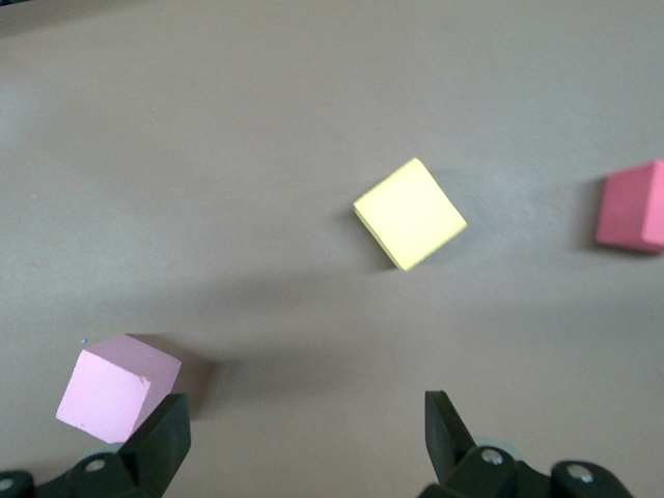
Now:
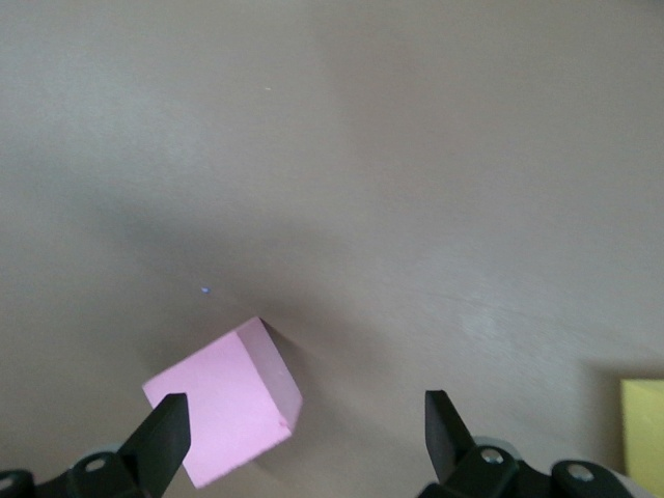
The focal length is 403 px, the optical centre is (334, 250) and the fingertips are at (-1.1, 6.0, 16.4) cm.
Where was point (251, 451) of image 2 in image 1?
[129, 408]
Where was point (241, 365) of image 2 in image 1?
[99, 366]
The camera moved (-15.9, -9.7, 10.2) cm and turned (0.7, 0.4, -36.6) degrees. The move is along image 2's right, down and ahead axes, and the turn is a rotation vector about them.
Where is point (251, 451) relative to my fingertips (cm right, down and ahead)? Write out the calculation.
Same point in image 1: (129, 408)
Lens distortion: small
Without the rotation = (129, 408) rotated by (-0.7, -0.4, 36.6) degrees = (69, 258)
Parallax in y = 258 - 451 = -193 px
Pixels from centre = 258 - 250 = 8 px
Depth = (focal length × move down - pixels from centre × move ahead) / parallax = (403 × (-9.7) - 8 × 10.2) / (-193) = (-3909.1 - 81.6) / (-193) = -3990.7 / (-193) = 20.7 cm
Right of the camera = (x - centre x) × depth / focal length = (251 - 334) × 20.7 / 403 = -4.3 cm
Down from the camera = (y - centre y) × depth / focal length = (451 - 250) × 20.7 / 403 = 10.3 cm
Offset = (right, down, depth) - fingertips = (-4.3, 10.3, 20.7) - (-1.1, 6.0, 16.4) = (-3.2, 4.3, 4.3) cm
Would the fingertips close on that exact spot? no
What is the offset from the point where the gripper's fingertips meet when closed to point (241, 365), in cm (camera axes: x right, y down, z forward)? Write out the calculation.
Same point in image 1: (99, 366)
Lens distortion: small
Without the rotation = (99, 366) rotated by (-0.7, -0.4, 36.6) degrees = (71, 206)
Parallax in x = 71 - 241 = -170 px
Pixels from centre = 71 - 334 = -263 px
Depth = (focal length × move right - pixels from centre × move ahead) / parallax = (403 × (-15.9) - (-263) × 10.2) / (-170) = (-6407.7 - (-2682.6)) / (-170) = -3725.1 / (-170) = 21.9 cm
Right of the camera = (x - centre x) × depth / focal length = (241 - 334) × 21.9 / 403 = -5.1 cm
Down from the camera = (y - centre y) × depth / focal length = (365 - 250) × 21.9 / 403 = 6.2 cm
Offset = (right, down, depth) - fingertips = (-5.1, 6.2, 21.9) - (-1.1, 6.0, 16.4) = (-4.0, 0.2, 5.5) cm
Would the fingertips close on that exact spot? no
